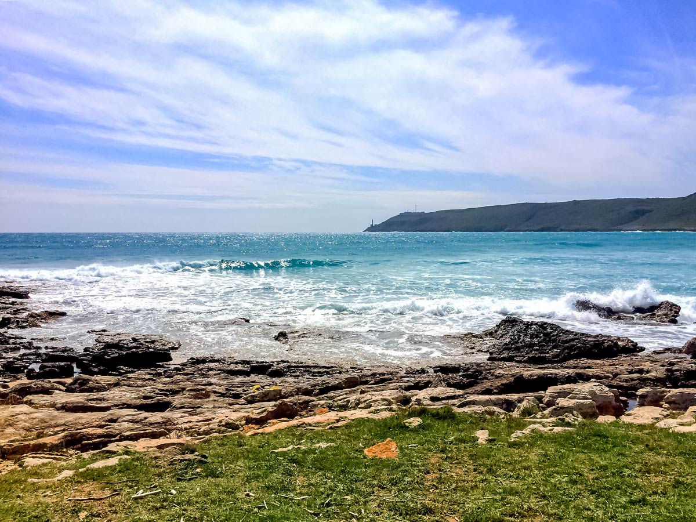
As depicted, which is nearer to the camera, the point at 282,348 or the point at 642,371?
the point at 642,371

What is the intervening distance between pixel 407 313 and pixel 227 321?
31.6ft

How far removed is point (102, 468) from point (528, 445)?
6764 mm

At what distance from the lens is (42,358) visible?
15.3 metres

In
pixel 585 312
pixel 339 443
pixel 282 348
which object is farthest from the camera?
pixel 585 312

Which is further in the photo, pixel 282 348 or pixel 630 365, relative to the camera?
pixel 282 348

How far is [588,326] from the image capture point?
20.7 m

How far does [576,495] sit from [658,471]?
4.87 ft

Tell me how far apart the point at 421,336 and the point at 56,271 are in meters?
43.3

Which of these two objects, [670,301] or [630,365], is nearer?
[630,365]

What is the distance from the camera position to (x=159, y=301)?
2762 cm

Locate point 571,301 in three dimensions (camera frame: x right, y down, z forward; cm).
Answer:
(1311, 236, 2495)

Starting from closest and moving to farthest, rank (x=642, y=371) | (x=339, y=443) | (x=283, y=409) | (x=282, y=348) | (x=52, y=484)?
(x=52, y=484) → (x=339, y=443) → (x=283, y=409) → (x=642, y=371) → (x=282, y=348)

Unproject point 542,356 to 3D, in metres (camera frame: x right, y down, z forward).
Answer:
(6.84, 3.38, 15.00)

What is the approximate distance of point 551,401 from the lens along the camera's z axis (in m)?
9.56

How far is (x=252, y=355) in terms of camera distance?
653 inches

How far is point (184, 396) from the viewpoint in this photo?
11383 millimetres

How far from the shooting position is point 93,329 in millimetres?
20188

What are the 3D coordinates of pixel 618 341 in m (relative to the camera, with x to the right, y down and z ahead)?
(10.27, 3.05, 16.16)

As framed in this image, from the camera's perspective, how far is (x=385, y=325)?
21125 mm

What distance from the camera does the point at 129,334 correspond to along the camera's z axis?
18938mm

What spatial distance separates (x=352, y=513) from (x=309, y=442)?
2391 mm

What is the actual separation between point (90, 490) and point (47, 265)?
58029mm
